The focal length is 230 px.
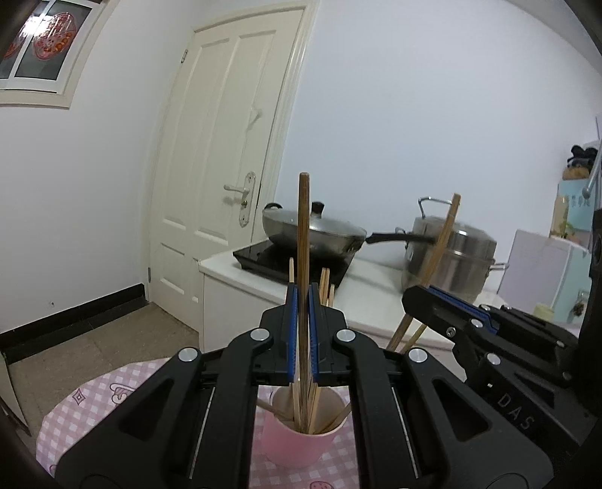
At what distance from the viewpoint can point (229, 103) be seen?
1008 millimetres

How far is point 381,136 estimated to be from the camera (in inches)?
32.47

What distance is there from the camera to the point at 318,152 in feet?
2.989

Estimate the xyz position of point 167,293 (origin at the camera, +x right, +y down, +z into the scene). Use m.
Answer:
(-0.900, 0.407, 1.324)

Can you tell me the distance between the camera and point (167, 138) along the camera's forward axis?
1.170 meters

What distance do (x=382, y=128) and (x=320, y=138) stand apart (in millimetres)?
256

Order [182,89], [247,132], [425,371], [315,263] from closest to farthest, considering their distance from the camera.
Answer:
[425,371]
[315,263]
[247,132]
[182,89]

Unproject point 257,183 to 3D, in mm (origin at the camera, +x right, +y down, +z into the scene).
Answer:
(-204, -214, 1002)

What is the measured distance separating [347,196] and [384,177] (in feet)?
0.536

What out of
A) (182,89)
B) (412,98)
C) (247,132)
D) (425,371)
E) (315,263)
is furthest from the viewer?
(182,89)

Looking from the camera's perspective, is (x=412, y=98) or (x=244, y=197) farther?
(x=244, y=197)

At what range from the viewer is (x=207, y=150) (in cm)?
108.0

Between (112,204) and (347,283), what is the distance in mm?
1392

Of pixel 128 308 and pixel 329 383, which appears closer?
pixel 329 383

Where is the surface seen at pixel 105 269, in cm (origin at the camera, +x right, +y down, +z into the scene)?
(-126.7, 23.8, 107.3)

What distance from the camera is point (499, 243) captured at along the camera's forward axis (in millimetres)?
716

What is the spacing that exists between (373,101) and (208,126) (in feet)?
2.693

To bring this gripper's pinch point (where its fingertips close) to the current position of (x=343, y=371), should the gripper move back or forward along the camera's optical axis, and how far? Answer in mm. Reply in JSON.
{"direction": "back", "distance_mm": 66}

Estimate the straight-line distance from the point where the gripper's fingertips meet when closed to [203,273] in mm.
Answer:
491

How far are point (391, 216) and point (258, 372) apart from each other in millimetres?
872

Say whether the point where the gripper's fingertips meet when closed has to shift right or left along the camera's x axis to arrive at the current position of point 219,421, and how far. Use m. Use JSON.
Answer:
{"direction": "left", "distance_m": 0.020}

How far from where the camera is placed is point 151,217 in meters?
1.283

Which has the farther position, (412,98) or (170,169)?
(170,169)

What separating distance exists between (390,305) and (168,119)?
1517mm

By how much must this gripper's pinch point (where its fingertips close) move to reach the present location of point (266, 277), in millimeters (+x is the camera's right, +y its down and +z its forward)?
(-90, 78, 437)

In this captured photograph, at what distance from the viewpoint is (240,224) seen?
3.480ft

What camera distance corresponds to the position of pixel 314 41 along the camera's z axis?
2.741ft
